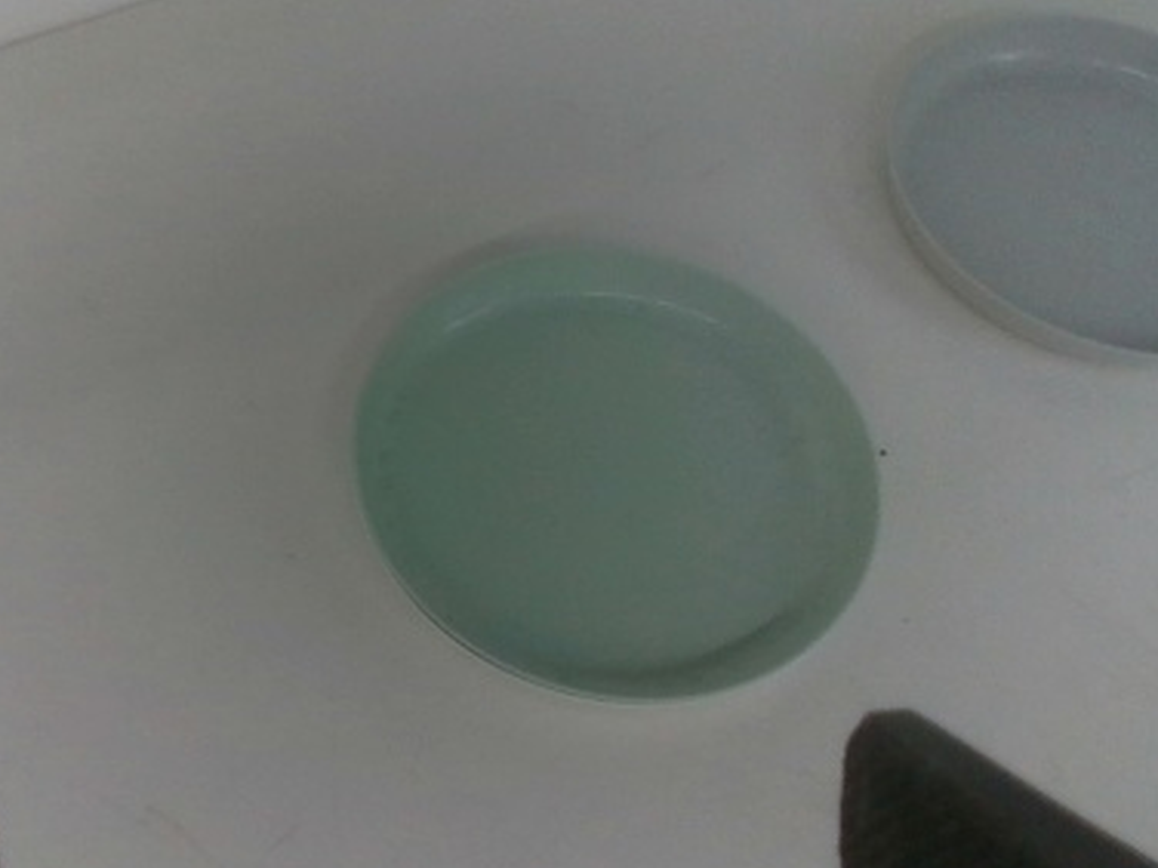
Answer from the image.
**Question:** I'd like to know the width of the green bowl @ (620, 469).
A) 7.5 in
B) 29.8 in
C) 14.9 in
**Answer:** A) 7.5 in

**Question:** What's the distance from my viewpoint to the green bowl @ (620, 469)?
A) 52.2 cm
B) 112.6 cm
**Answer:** A) 52.2 cm

